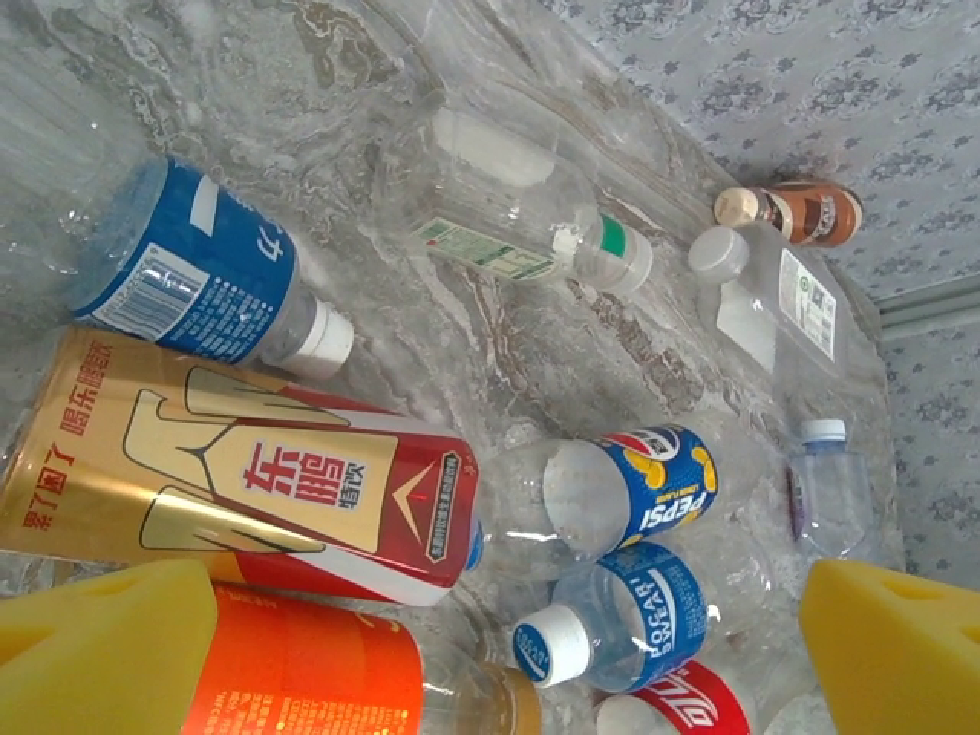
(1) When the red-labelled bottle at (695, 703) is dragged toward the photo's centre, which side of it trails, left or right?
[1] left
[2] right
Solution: [2]
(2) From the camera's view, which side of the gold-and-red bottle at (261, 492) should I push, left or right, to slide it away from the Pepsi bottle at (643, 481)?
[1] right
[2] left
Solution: [1]
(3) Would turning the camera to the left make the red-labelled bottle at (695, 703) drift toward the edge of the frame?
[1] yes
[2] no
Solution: [1]
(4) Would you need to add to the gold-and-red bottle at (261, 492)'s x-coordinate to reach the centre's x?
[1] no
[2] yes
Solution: [2]
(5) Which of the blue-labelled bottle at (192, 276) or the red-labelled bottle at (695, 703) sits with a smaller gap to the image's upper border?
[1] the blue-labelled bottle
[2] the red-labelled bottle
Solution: [1]
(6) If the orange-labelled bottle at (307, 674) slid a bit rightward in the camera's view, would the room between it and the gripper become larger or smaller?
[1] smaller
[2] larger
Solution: [1]
